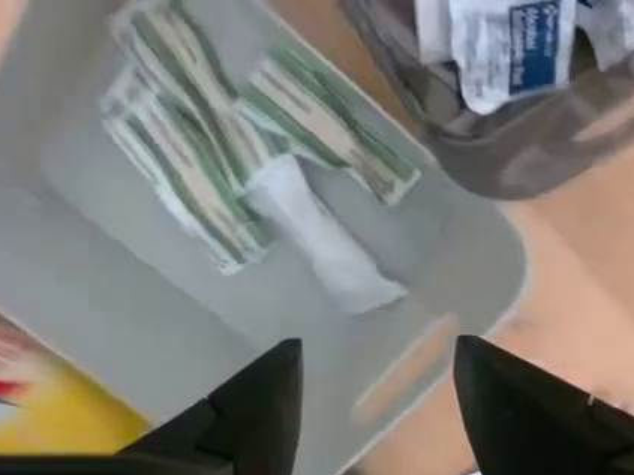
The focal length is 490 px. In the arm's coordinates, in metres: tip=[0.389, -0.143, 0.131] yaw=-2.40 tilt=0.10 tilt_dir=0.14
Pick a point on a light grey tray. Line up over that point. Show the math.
Light grey tray: pixel (74, 270)
Spot straight below the gripper: (376, 235)
Offset right in the image ≈ -0.128 m
Offset up in the image ≈ -0.011 m
Image right, in the arm's axes = (cos(yaw), sin(yaw)) = (cos(-2.40), sin(-2.40)) = (-0.737, -0.675)
Image up, in the arm's axes = (-sin(yaw), cos(yaw)) = (0.675, -0.737)
Move = offset right * image right + offset up * image up = -0.128 * (-0.737, -0.675) + (-0.011) * (0.675, -0.737) = (0.087, 0.095) m
Target = tip + move = (0.389, -0.143) + (0.087, 0.095) = (0.476, -0.048) m
Distance to move = sqrt(0.087^2 + 0.095^2) = 0.129 m
Lined up before moving (within 0.02 m)? 0.129 >= 0.02, so no
